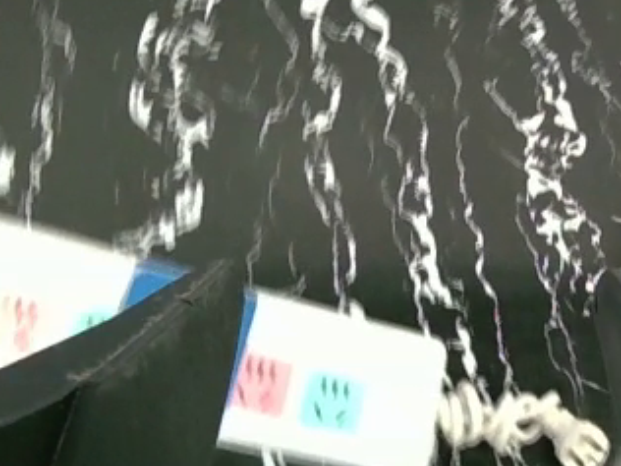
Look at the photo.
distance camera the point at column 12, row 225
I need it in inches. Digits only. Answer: 16.9
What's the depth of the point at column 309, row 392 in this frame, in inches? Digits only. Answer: 16.7
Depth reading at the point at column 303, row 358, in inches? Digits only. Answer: 17.0
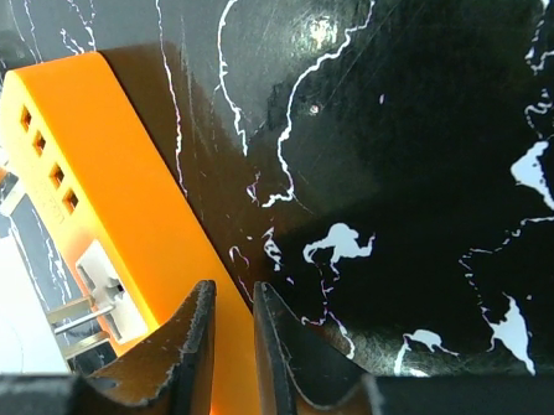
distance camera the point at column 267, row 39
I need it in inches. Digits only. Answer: 4.5
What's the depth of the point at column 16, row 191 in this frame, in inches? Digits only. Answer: 8.6
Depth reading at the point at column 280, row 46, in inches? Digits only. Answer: 4.4
